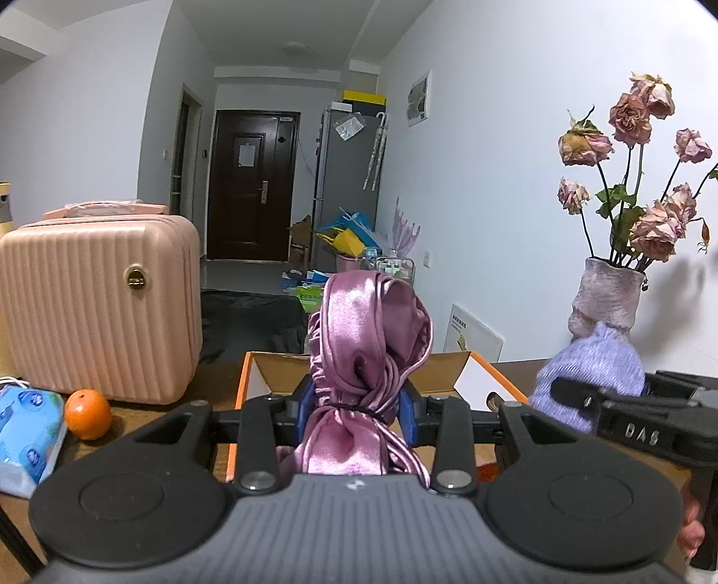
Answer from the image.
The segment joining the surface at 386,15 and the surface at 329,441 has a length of 3027 mm.
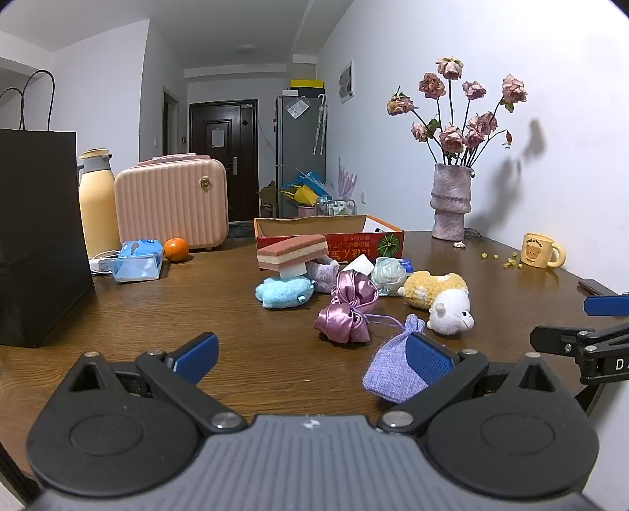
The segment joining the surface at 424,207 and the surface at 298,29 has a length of 2854 mm.
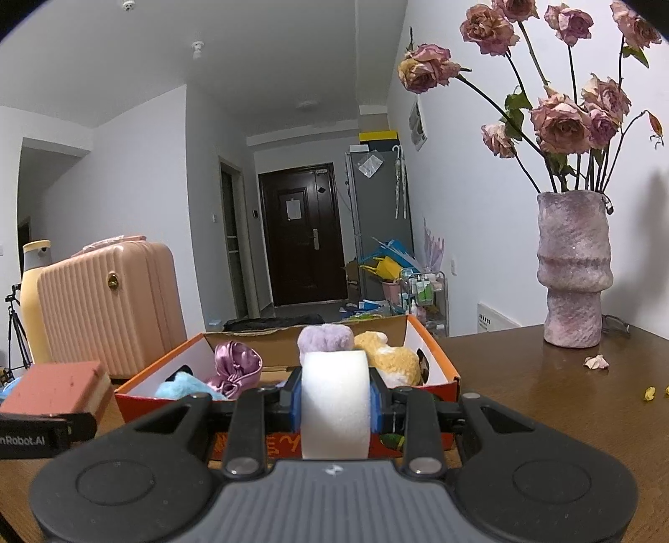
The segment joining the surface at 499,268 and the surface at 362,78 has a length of 2633 mm.
